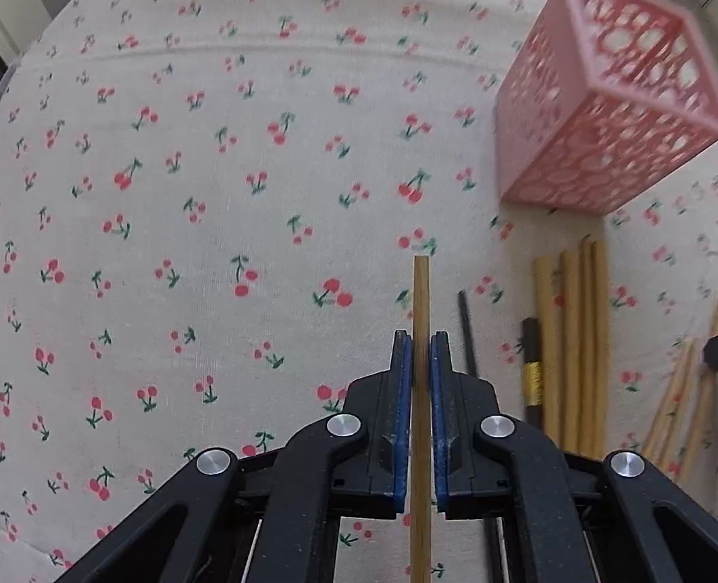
Quick one: the thin bamboo chopstick at pixel (421, 303) or the spot at (196, 293), which is farther out from the camera?
the spot at (196, 293)
Quick one: the spot at (460, 401) or the spot at (654, 169), which is farther out from the camera?
the spot at (654, 169)
Quick one: the pink perforated holder at pixel (606, 100) or the spot at (709, 509), which is farther out from the camera?
the spot at (709, 509)
Quick one: the spot at (544, 328) or the spot at (433, 23), which is farther out from the camera?
the spot at (433, 23)
please estimate depth for the spot at (675, 1)
roughly 0.636 metres
